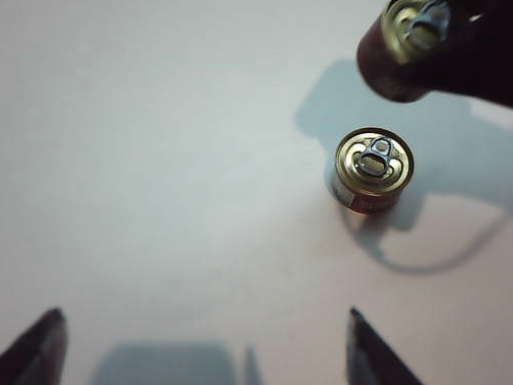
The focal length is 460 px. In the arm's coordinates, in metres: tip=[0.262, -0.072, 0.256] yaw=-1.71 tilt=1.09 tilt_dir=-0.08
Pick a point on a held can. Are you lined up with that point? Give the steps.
Held can: pixel (401, 40)
Going straight down, the gripper lands: below the picture
Gap right in the picture ≈ 0.079 m
Gap up in the picture ≈ 0.157 m
Picture right, in the arm's axes = (cos(yaw), sin(yaw)) = (cos(-1.71), sin(-1.71)) = (-0.139, -0.990)
Picture up, in the arm's axes = (-sin(yaw), cos(yaw)) = (0.990, -0.139)
Move = gap right × picture right + gap up × picture up = 0.079 × (-0.139, -0.990) + 0.157 × (0.990, -0.139) = (0.144, -0.100) m
New position = tip + move = (0.262, -0.072) + (0.144, -0.100) = (0.406, -0.172) m
Length of the move = √(0.144² + (-0.100)²) = 0.175 m
Lined up (within 0.02 m)? 0.175 ≥ 0.02, so no
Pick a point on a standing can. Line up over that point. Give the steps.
Standing can: pixel (373, 168)
Going straight down, the gripper lands: below the picture
Gap right in the picture ≈ 0.071 m
Gap up in the picture ≈ 0.131 m
Picture right, in the arm's axes = (cos(yaw), sin(yaw)) = (cos(-1.71), sin(-1.71)) = (-0.139, -0.990)
Picture up, in the arm's axes = (-sin(yaw), cos(yaw)) = (0.990, -0.139)
Move = gap right × picture right + gap up × picture up = 0.071 × (-0.139, -0.990) + 0.131 × (0.990, -0.139) = (0.120, -0.088) m
New position = tip + move = (0.262, -0.072) + (0.120, -0.088) = (0.382, -0.160) m
Length of the move = √(0.120² + (-0.088)²) = 0.149 m
Lined up already (within 0.02 m)? 0.149 ≥ 0.02, so no
